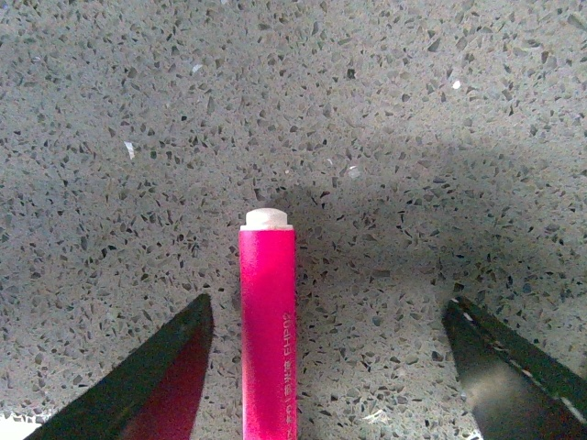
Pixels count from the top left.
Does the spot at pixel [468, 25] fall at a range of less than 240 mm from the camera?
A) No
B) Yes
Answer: B)
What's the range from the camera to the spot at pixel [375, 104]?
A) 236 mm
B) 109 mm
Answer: B)
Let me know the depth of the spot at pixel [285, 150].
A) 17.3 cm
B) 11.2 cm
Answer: B)
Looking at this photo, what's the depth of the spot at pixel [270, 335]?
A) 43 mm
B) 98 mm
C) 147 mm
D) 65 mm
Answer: B)
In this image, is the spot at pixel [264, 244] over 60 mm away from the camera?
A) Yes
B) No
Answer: A)
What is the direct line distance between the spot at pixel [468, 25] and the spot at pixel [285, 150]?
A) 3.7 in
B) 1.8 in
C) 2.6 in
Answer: C)
